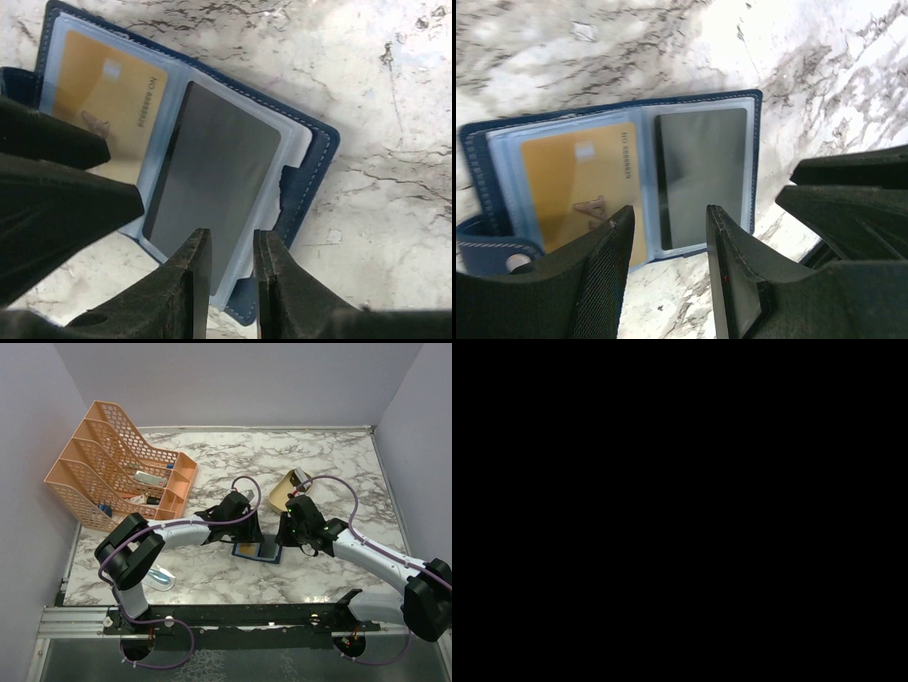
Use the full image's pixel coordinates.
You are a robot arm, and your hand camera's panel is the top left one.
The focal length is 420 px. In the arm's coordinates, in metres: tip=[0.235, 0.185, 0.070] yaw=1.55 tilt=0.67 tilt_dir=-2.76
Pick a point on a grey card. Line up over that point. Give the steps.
Grey card: at (217, 168)
Spot straight below the gripper: (261, 206)
Error right in the image ~ -0.021 m
Error up in the image ~ 0.015 m
Image right, in the arm's axes = (cos(yaw), sin(yaw)) = (cos(1.55), sin(1.55)) = (0.021, 1.000)
Image up, in the arm's axes = (-sin(yaw), cos(yaw)) = (-1.000, 0.021)
Move = error right * image right + error up * image up = -0.021 * (0.021, 1.000) + 0.015 * (-1.000, 0.021) = (-0.015, -0.021) m
New position = tip + move = (0.235, 0.185) + (-0.015, -0.021) = (0.220, 0.164) m
Distance to move = sqrt((-0.015)**2 + (-0.021)**2) = 0.026 m
Lined up before moving (within 0.02 m)? 0.026 >= 0.02, so no
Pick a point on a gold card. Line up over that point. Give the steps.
Gold card: at (105, 91)
Spot straight below the gripper: (261, 206)
Error right in the image ~ -0.079 m
Error up in the image ~ 0.047 m
Image right, in the arm's axes = (cos(yaw), sin(yaw)) = (cos(1.55), sin(1.55)) = (0.021, 1.000)
Image up, in the arm's axes = (-sin(yaw), cos(yaw)) = (-1.000, 0.021)
Move = error right * image right + error up * image up = -0.079 * (0.021, 1.000) + 0.047 * (-1.000, 0.021) = (-0.049, -0.078) m
New position = tip + move = (0.235, 0.185) + (-0.049, -0.078) = (0.186, 0.107) m
Distance to move = sqrt((-0.049)**2 + (-0.078)**2) = 0.092 m
Lined up before moving (within 0.02 m)? 0.092 >= 0.02, so no
